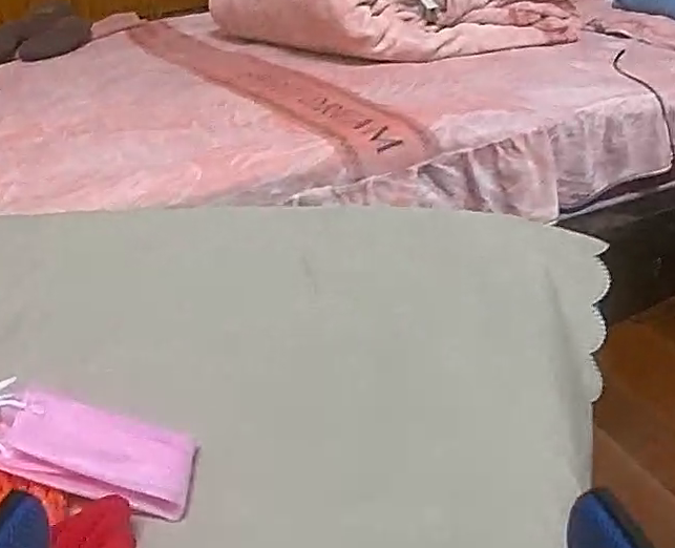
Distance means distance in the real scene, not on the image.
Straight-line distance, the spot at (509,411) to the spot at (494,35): 1061 mm.
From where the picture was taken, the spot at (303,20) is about 1120 mm away.
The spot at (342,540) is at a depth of 223 mm.
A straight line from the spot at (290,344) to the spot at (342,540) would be 123 mm long.
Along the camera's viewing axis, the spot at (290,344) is 325 mm out.
